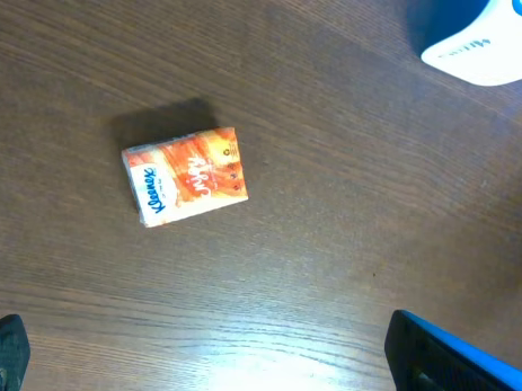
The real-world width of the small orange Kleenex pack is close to 5.1 centimeters.
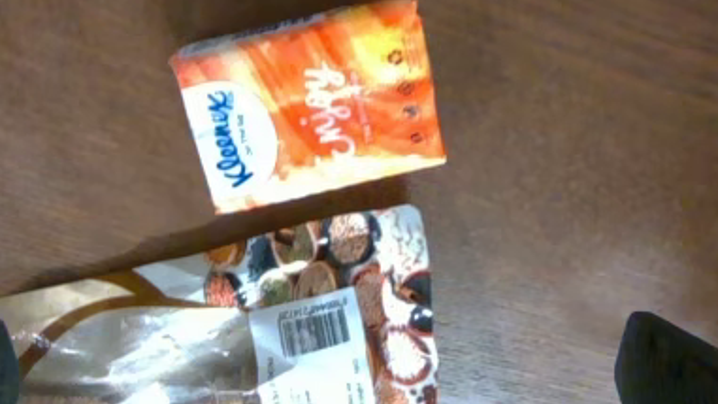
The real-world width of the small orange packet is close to 5.2 centimeters.
